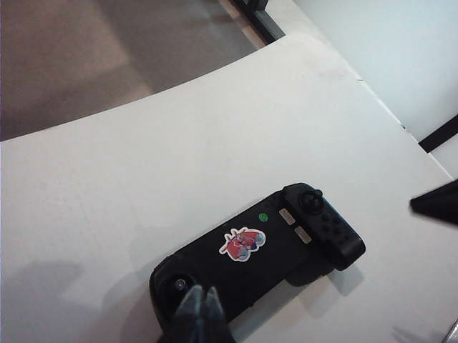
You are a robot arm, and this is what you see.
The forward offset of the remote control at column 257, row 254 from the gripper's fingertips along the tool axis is eighteen centimetres.
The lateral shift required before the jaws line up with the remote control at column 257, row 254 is three centimetres right.
